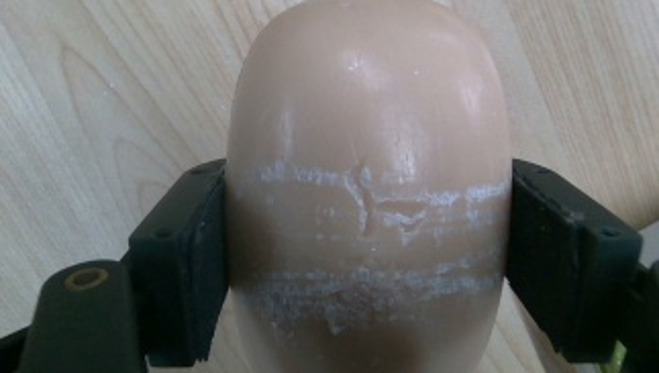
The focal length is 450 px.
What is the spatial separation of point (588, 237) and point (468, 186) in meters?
0.02

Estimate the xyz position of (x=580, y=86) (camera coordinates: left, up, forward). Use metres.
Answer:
(-0.086, 0.034, 0.148)

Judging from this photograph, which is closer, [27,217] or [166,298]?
[166,298]

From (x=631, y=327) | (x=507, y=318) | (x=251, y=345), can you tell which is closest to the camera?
(x=631, y=327)

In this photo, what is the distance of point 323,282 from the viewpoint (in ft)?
0.26

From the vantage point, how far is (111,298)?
2.49 inches

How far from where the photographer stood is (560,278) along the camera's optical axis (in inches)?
2.94

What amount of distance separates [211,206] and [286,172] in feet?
0.05

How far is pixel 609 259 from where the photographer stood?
0.07m

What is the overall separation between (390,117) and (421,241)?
0.87 inches

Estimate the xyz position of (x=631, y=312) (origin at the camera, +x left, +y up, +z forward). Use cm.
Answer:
(-4.8, -2.0, 6.9)

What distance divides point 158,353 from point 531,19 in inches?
5.62

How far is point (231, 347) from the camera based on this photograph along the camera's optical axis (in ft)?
0.51

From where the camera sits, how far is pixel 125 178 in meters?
0.14

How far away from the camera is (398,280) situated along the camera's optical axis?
77 millimetres

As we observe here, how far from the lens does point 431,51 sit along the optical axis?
7.5 centimetres

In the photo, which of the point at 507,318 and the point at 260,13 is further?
the point at 507,318

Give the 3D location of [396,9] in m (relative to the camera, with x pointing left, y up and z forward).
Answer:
(-0.012, 0.031, 0.077)

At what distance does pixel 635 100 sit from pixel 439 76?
11.8 cm

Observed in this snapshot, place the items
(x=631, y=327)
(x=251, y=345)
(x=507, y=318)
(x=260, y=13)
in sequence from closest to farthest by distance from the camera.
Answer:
(x=631, y=327) < (x=251, y=345) < (x=260, y=13) < (x=507, y=318)

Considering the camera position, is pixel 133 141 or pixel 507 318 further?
pixel 507 318

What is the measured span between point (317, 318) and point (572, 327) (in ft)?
0.14

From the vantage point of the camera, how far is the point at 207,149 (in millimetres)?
142
